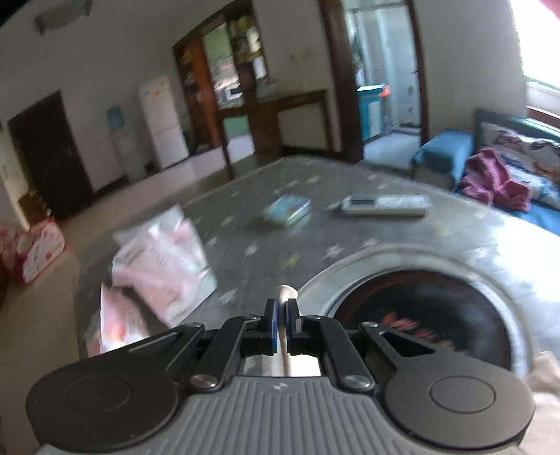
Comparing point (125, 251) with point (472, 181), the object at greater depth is point (472, 181).
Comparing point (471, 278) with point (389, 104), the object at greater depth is point (389, 104).
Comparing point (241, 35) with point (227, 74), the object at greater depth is point (227, 74).
